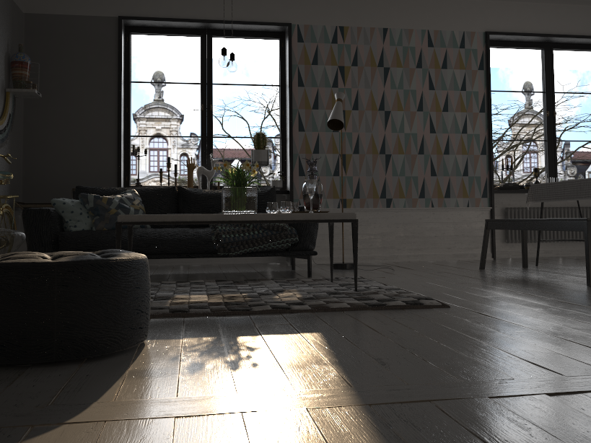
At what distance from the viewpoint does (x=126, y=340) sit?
2254mm

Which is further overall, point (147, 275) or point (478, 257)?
point (478, 257)

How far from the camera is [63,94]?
6519 mm

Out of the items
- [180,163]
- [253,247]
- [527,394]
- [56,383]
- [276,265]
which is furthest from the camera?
[180,163]

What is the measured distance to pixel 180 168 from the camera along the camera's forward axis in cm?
3714

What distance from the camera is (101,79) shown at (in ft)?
21.6

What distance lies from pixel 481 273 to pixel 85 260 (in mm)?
4044

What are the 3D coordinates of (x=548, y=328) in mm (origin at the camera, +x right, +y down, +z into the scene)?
(1047, 442, 2656)

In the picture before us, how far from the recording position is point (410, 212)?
23.3ft

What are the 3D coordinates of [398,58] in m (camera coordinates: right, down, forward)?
(1.16, -1.83, 7.09)

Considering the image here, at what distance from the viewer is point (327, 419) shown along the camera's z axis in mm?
1497

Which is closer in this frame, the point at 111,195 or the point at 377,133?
the point at 111,195

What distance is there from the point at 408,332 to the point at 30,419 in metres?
1.53

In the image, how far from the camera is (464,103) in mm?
7211

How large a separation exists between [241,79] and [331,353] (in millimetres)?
36741

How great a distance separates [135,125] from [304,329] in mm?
35787

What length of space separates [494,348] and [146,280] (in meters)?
1.28

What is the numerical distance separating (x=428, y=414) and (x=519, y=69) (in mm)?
42794

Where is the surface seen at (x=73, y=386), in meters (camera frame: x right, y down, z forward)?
(-0.62, 0.46, 1.83)

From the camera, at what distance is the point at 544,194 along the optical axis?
587 cm

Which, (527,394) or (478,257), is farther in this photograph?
(478,257)

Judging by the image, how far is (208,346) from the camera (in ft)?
7.80

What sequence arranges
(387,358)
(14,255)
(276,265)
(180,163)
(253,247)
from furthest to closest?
1. (180,163)
2. (276,265)
3. (253,247)
4. (14,255)
5. (387,358)
